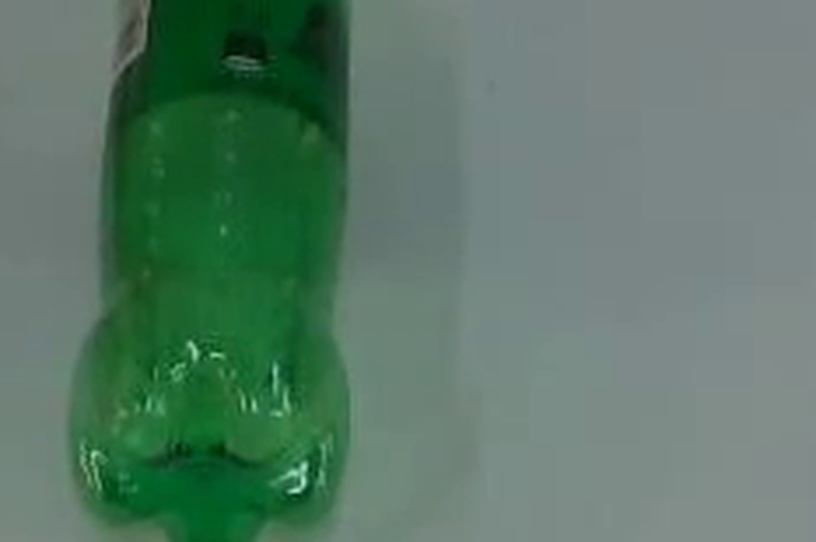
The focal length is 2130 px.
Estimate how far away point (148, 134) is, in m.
0.494
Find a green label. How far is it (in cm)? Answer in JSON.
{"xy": [236, 12], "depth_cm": 51.5}
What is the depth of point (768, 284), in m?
0.537
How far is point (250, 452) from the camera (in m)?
0.456
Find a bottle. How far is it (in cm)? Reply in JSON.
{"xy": [215, 389], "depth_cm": 44.9}
